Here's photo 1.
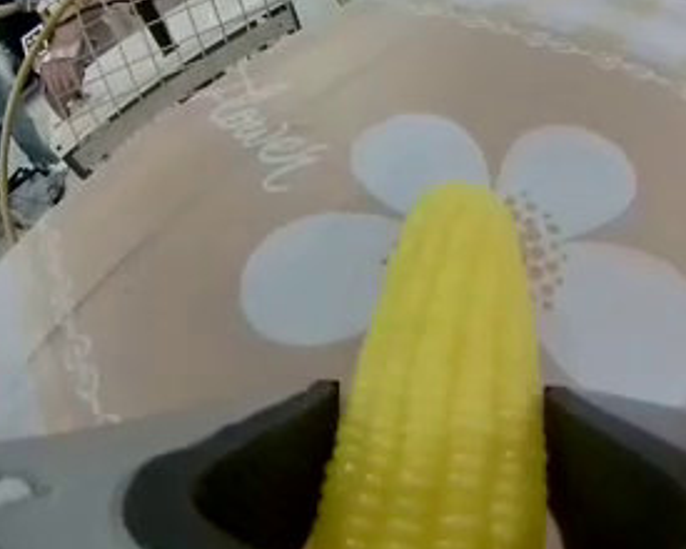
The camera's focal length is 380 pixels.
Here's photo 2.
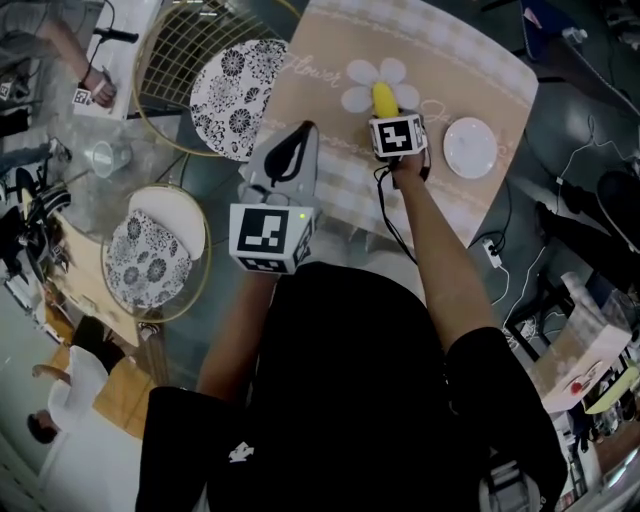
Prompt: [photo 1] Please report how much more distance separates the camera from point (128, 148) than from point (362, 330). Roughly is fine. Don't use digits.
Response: Twelve centimetres

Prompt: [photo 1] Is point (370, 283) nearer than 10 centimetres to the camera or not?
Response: No

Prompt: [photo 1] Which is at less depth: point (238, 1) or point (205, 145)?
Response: Point (205, 145)

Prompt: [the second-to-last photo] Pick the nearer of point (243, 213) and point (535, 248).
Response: Point (535, 248)

